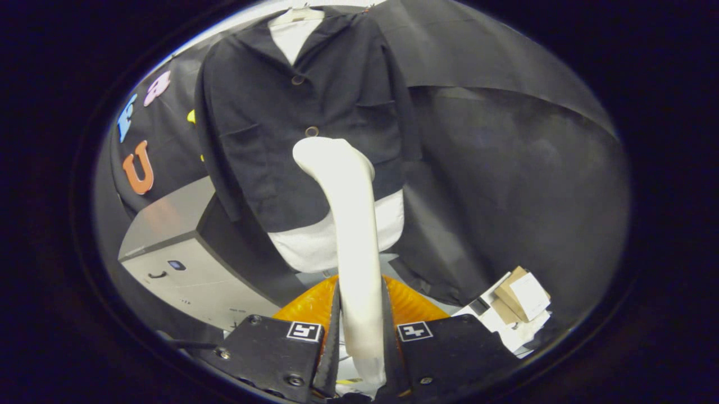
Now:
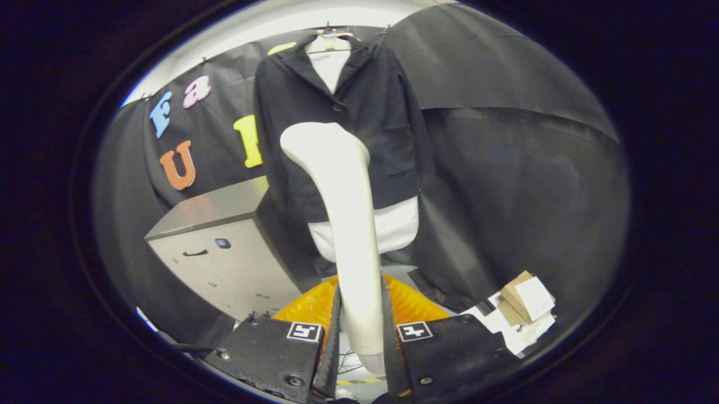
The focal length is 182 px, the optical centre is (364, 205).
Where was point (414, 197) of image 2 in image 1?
[399, 191]
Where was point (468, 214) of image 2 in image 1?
[455, 204]
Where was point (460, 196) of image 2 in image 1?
[446, 183]
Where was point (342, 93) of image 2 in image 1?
[306, 63]
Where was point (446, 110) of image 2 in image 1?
[434, 88]
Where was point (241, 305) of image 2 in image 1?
[220, 317]
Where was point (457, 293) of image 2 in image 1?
[443, 283]
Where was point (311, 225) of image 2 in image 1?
[272, 235]
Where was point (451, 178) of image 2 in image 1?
[435, 163]
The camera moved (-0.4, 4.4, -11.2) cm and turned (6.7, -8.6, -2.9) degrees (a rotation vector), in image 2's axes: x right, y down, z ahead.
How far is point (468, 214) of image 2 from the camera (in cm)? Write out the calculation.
Same point in image 1: (455, 204)
Lens distortion: too large to triangulate
Estimated depth ≈ 73.8 cm
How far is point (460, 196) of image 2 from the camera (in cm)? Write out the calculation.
Same point in image 1: (446, 183)
Lens distortion: too large to triangulate
Estimated depth ≈ 74.4 cm
